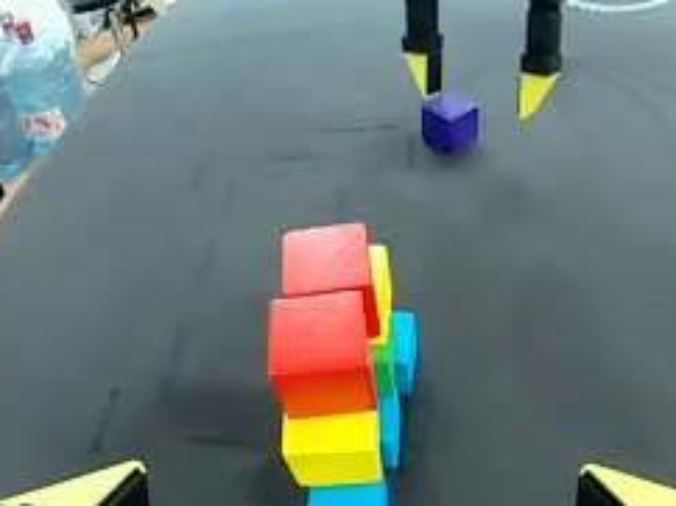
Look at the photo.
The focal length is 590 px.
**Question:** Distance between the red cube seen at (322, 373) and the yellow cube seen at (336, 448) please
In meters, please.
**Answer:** roughly 0.028 meters

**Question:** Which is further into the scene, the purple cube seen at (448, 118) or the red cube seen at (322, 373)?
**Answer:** The purple cube is more distant.

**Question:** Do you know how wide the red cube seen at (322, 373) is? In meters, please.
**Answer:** roughly 0.031 meters

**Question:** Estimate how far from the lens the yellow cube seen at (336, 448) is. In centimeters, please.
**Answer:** It's 18.4 centimeters away.

